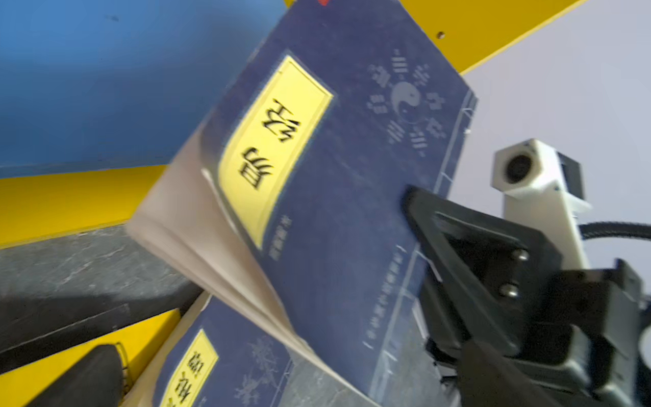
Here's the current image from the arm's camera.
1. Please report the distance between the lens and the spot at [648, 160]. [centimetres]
It's 51.4 centimetres away.
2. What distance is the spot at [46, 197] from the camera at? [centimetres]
25.3 centimetres, roughly.
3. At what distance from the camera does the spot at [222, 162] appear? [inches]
It's roughly 5.1 inches from the lens.
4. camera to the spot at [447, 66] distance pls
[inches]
The camera is 8.3 inches from the spot at [447, 66].
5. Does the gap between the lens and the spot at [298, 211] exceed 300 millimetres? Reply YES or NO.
NO
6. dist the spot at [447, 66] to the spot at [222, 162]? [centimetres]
Close to 15.3 centimetres.
